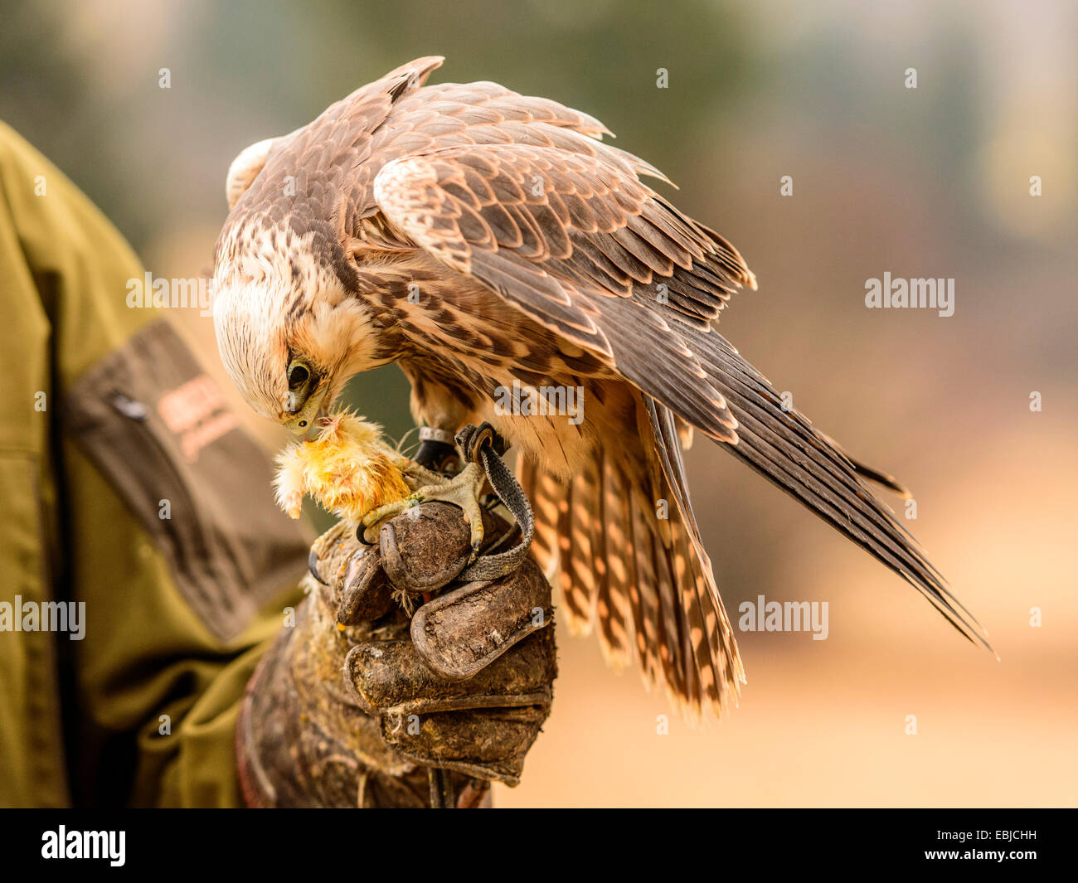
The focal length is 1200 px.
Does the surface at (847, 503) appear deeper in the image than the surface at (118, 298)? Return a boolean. false
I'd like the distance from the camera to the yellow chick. around 54.0 cm
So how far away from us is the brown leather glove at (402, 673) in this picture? around 54.8 cm
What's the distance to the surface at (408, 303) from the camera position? around 53.1 cm
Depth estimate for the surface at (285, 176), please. around 54.6 cm
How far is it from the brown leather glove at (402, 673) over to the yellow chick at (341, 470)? around 9.7 cm
